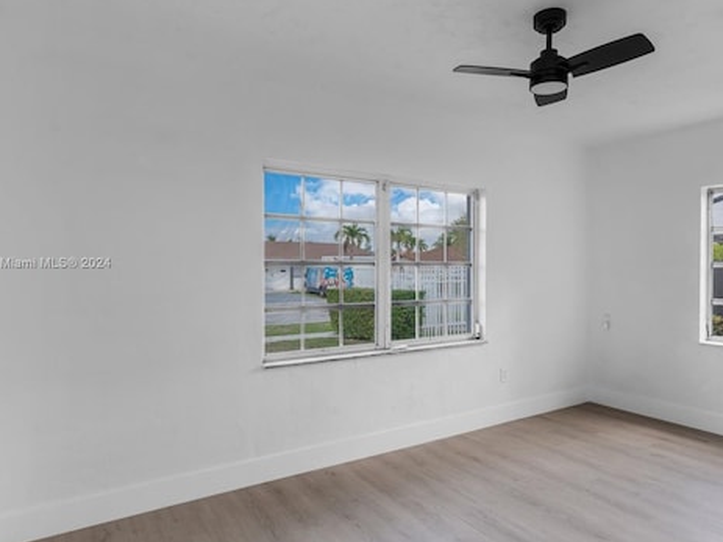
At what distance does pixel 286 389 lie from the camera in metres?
3.57

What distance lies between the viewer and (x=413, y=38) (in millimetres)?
2900

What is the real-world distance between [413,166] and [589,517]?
272 cm

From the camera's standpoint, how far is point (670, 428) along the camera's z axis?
4.28 m

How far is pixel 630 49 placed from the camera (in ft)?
7.54

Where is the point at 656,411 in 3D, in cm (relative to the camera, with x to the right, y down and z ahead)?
(277, 132, 458)

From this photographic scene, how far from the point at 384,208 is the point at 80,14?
86.7 inches

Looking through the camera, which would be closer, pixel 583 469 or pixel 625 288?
pixel 583 469

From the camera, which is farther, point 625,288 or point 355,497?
point 625,288

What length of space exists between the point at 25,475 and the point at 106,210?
1450 millimetres

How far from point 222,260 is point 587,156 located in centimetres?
392

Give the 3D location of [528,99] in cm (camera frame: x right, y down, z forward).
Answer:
(129, -132, 382)

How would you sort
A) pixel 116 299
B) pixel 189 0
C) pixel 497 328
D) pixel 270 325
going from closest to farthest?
pixel 189 0 < pixel 116 299 < pixel 270 325 < pixel 497 328

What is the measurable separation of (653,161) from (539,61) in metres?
2.79

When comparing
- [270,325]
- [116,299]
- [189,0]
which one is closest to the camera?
[189,0]

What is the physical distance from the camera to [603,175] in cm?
507

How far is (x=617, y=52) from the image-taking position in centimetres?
236

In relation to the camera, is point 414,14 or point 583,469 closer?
point 414,14

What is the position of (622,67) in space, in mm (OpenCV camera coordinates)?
(1690, -1315, 3155)

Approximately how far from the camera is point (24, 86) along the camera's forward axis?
286cm

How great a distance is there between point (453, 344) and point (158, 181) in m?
2.57

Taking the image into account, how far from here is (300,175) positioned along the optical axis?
373cm

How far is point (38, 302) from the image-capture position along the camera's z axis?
2885 mm
